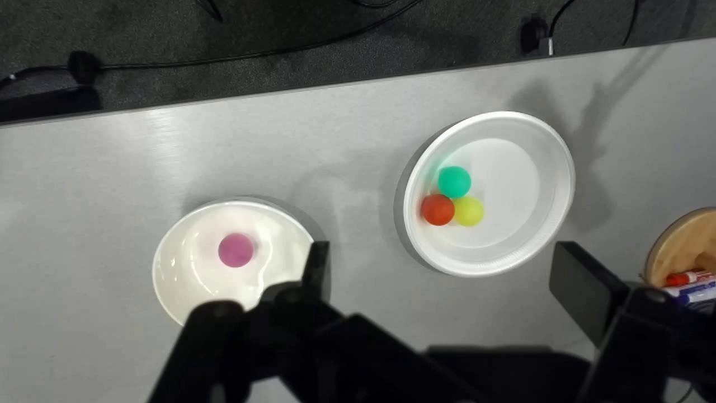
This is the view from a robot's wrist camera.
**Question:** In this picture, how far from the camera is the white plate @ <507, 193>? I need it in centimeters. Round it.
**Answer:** About 54 cm.

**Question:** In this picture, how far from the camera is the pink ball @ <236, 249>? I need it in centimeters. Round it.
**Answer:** About 47 cm.

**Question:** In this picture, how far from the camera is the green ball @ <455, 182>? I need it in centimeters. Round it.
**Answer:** About 49 cm.

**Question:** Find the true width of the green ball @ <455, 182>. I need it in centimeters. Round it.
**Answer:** About 4 cm.

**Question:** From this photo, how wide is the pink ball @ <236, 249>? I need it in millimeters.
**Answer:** About 40 mm.

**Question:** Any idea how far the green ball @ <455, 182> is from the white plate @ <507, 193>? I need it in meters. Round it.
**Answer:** About 0.09 m.

